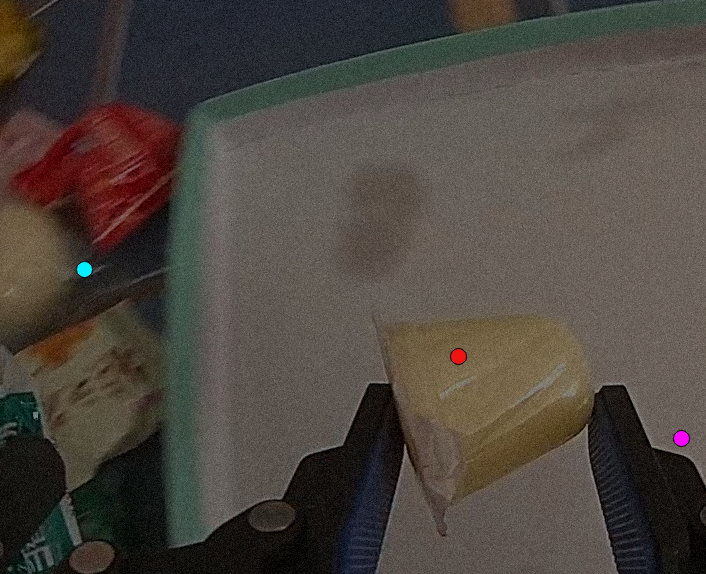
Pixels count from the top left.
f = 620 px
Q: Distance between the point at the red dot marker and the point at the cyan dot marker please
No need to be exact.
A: 0.20 meters.
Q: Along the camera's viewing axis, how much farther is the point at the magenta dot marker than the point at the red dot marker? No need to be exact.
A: 0.05 meters.
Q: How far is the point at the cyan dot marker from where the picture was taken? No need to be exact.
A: 0.25 meters.
